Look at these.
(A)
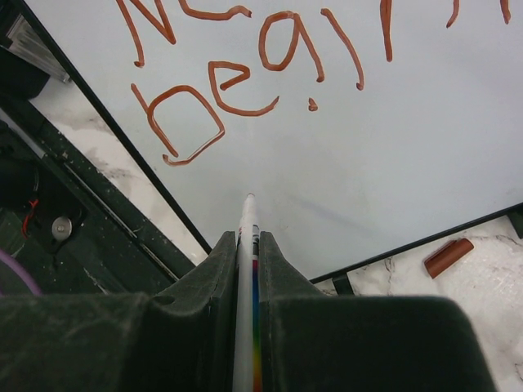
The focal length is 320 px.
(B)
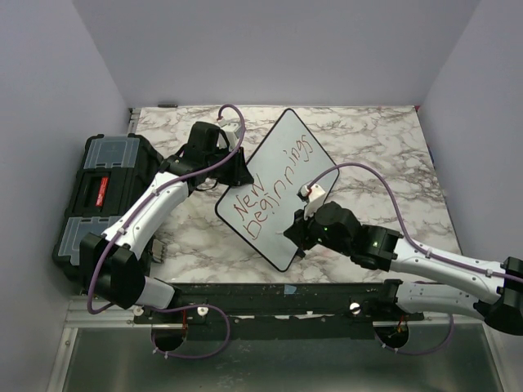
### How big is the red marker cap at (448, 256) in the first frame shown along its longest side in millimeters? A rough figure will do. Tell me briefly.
I'd say 41 millimetres.

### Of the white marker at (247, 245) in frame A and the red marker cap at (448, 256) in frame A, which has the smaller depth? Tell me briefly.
The white marker, it seems.

